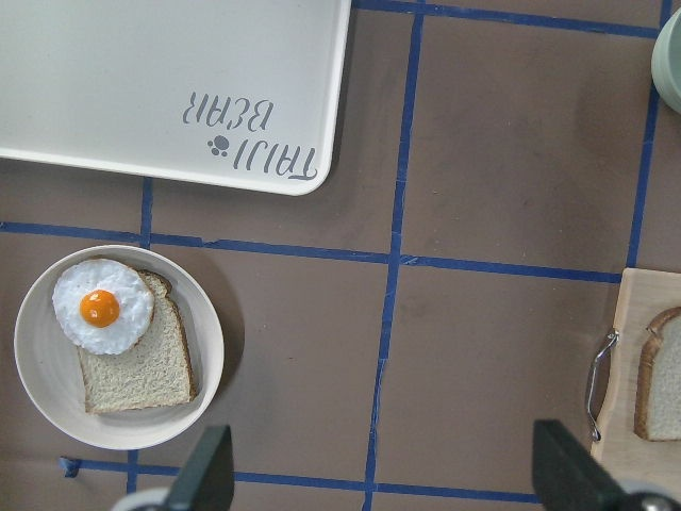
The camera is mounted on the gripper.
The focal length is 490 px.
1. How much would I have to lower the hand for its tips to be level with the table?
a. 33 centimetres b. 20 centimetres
a
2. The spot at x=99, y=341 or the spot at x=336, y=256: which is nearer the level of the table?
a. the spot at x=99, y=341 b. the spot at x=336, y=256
b
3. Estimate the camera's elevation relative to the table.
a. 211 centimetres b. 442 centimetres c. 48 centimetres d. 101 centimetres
c
